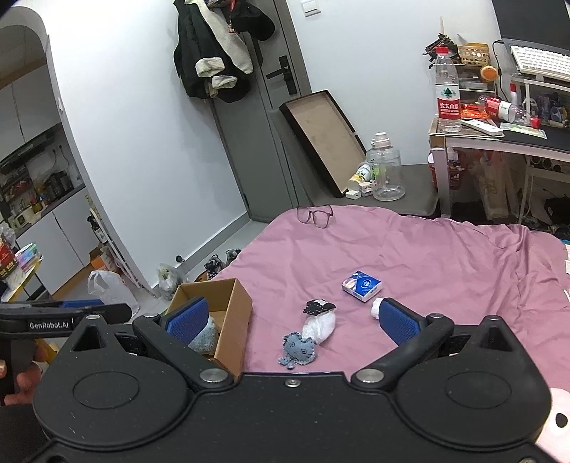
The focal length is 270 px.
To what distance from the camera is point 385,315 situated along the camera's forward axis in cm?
11.9

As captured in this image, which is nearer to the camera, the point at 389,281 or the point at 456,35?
the point at 389,281

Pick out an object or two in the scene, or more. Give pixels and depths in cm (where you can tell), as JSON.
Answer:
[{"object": "open cardboard box", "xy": [235, 313], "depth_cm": 48.3}, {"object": "light blue fluffy toy", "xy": [205, 337]}, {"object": "blue tissue pack", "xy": [362, 285], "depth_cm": 51.7}]

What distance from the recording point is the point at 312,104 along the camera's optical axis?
1.043m

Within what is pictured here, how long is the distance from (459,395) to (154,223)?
1642 millimetres

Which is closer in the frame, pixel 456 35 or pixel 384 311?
pixel 384 311

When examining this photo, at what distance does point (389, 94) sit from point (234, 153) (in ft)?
3.731

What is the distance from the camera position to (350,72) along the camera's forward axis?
1004 mm

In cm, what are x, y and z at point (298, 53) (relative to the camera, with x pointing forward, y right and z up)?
(107.2, 2.5, 87.7)

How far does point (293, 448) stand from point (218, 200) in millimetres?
1854

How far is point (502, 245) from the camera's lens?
469 mm

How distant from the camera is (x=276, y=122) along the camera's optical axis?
904mm

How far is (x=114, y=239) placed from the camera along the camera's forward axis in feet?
4.596

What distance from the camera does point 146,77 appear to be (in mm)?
1186

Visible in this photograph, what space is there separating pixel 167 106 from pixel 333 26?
3.451 feet

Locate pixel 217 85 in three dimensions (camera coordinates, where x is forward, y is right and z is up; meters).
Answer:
(1.174, -0.390, 0.770)

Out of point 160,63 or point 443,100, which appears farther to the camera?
point 160,63

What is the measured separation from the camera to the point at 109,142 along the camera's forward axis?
1.118m
